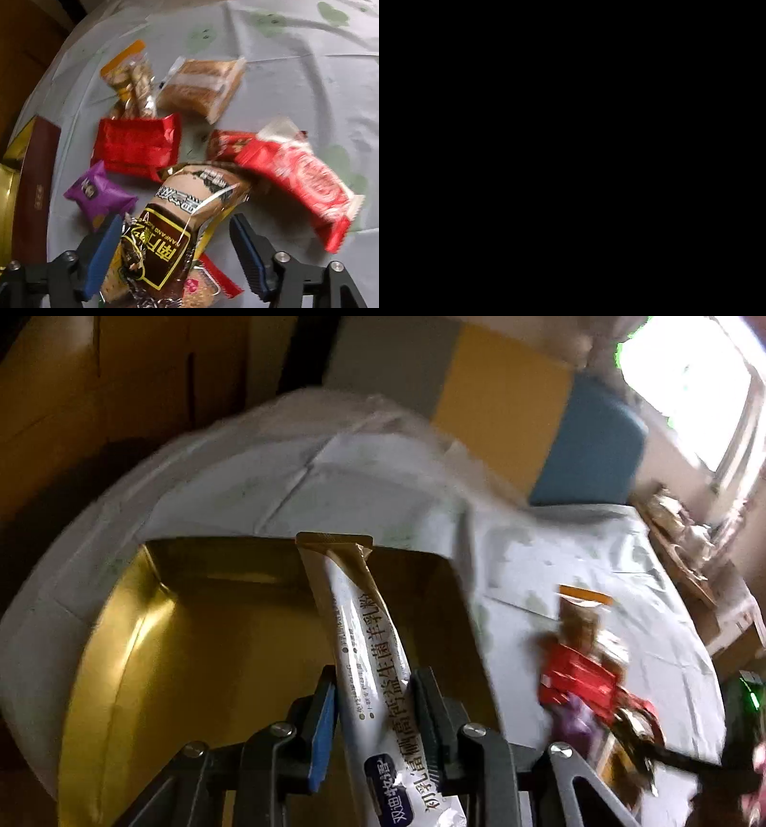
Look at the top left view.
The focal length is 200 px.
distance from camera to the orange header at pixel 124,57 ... 7.6 in
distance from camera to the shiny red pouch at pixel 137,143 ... 7.2 in
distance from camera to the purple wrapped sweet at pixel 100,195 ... 6.5 in
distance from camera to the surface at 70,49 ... 18.8 in
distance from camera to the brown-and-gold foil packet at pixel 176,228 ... 4.1 in
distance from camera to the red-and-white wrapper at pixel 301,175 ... 4.4 in
